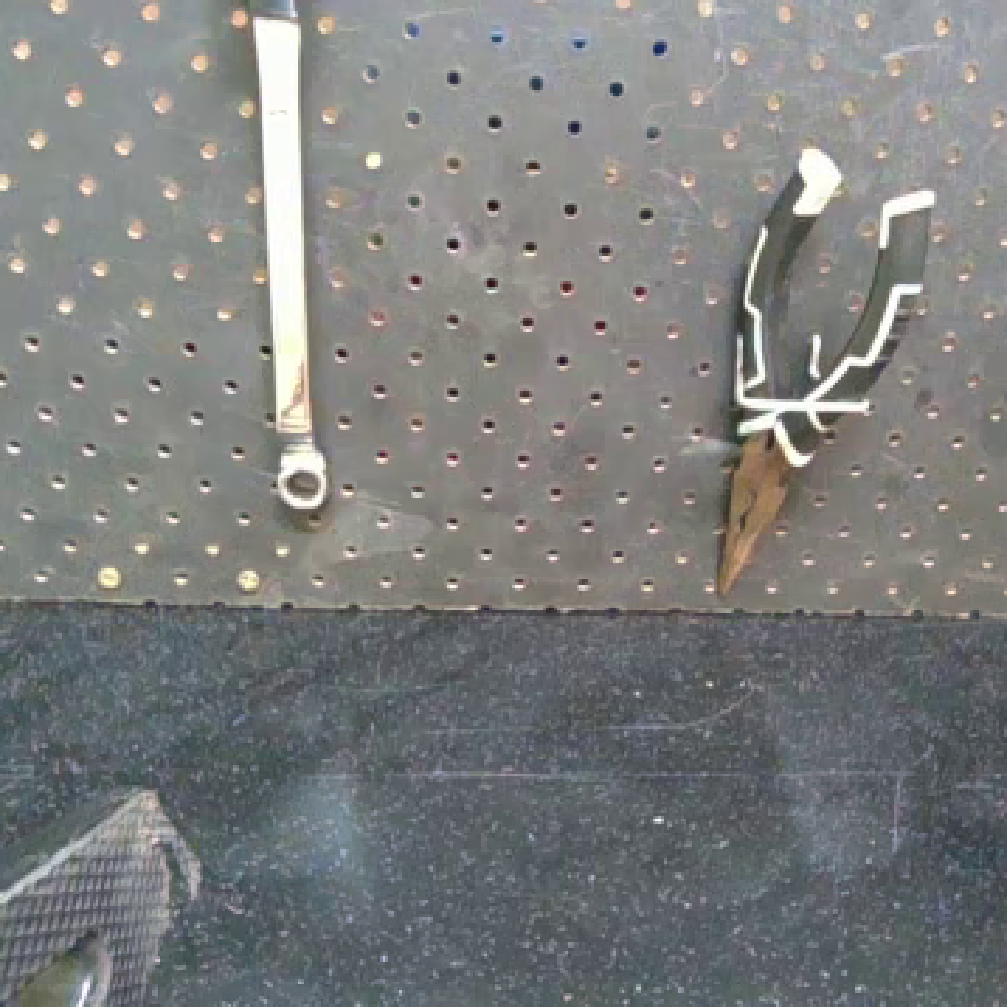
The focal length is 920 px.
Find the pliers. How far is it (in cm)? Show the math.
Position in the image: (789, 406)
Opposite edges: (737, 360), (869, 410)
Size in pixels = √((869 − 737)² + (410 − 360)²) = 141 px
Actual size ≈ 4.9 cm
Distance from the camera = focal length × actual size ÷ size in pixels = 920 × 4.9 ÷ 141 = 32.0 cm
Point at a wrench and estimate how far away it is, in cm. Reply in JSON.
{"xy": [296, 361], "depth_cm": 31.7}
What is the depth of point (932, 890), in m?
0.272
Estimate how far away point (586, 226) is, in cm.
31.0
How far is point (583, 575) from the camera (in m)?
0.369
